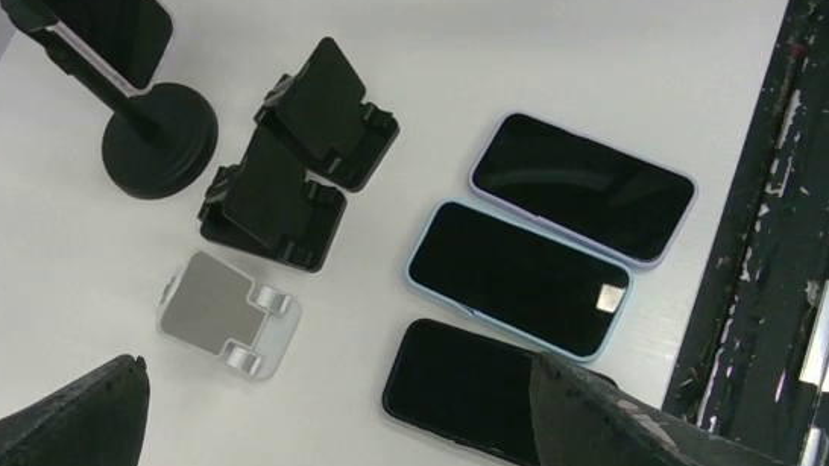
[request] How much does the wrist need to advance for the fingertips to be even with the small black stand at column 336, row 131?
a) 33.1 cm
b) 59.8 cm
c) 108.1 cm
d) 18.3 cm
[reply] a
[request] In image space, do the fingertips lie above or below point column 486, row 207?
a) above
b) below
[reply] b
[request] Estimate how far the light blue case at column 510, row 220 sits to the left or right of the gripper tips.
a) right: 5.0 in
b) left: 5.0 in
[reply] a
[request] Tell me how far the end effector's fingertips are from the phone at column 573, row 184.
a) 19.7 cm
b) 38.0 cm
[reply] b
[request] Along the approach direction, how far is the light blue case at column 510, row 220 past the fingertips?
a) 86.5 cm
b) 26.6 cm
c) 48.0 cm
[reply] b
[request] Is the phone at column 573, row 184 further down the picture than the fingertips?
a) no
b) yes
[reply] a
